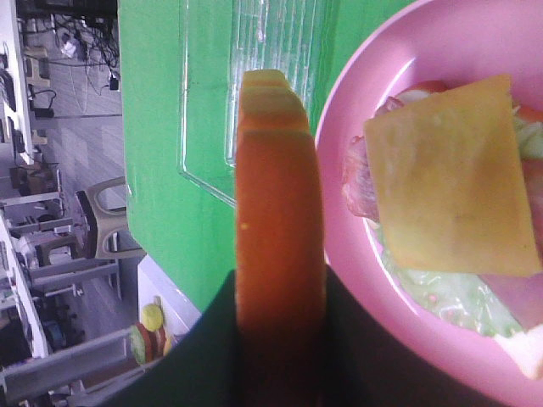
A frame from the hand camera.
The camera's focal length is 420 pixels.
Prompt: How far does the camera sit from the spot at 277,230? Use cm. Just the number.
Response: 8.2

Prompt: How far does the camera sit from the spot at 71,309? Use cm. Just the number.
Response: 364.9

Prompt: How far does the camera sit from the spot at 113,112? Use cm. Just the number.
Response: 264.1

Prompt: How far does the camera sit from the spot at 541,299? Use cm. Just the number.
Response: 18.1

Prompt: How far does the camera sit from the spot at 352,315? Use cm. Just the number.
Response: 8.9

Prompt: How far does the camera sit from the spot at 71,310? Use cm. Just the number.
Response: 363.8

